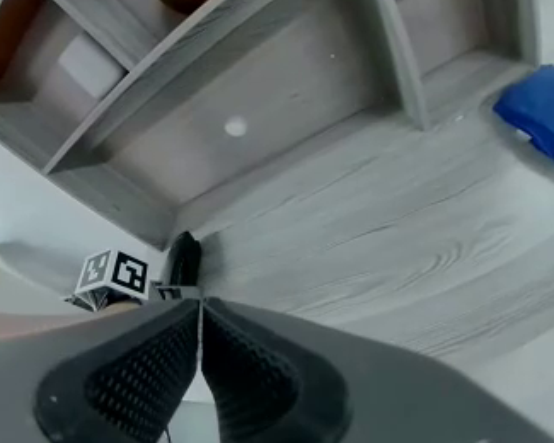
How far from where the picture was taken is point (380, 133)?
0.453 metres

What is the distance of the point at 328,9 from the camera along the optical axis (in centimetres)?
34.2

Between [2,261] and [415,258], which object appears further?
[2,261]

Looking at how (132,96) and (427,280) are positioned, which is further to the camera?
(132,96)

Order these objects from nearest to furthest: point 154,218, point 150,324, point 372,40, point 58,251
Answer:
point 150,324 → point 372,40 → point 154,218 → point 58,251

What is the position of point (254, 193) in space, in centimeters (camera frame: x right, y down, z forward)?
(-4.5, -5.9, 54.4)

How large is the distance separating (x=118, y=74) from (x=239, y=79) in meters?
0.216

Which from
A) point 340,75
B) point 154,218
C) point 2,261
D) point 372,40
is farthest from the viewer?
point 2,261

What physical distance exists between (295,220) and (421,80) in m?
0.368

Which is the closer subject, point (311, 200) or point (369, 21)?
point (369, 21)

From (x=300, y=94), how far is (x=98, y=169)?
474 mm

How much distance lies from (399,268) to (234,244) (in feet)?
0.948

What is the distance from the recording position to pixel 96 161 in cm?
48.3

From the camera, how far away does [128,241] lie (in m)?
0.861

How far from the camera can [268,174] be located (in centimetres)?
55.4

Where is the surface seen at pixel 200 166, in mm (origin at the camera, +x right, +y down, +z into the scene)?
(-176, -128, 570)

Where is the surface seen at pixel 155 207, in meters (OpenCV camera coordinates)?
(-0.310, -0.032, 0.617)

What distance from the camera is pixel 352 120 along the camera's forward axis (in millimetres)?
507

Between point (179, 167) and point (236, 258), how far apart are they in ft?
0.853

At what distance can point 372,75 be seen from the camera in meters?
0.447

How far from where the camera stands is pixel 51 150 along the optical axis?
379 mm

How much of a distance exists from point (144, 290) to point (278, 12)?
18.51 inches

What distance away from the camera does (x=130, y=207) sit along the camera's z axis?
540 millimetres
